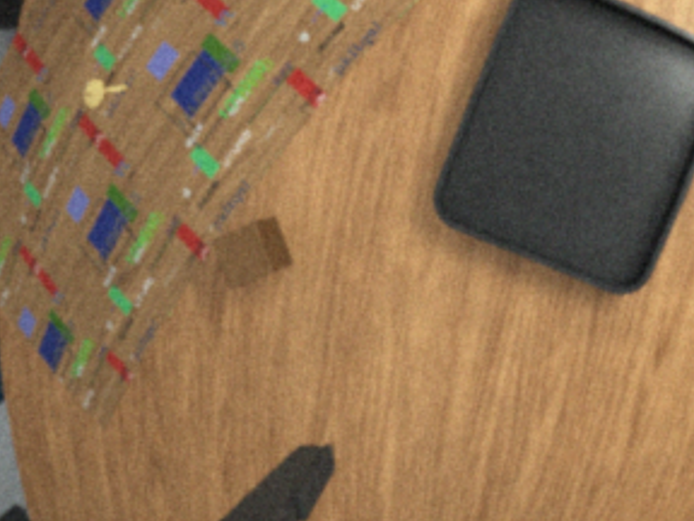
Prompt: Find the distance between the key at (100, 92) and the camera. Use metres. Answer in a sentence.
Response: The z-distance from the camera to the key at (100, 92) is 0.500 meters.

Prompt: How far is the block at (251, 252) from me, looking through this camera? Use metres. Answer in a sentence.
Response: The estimated depth of the block at (251, 252) from the camera is 0.431 meters.

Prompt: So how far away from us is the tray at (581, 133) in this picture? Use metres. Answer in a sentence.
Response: Along the camera's viewing axis, the tray at (581, 133) is 0.381 meters out.

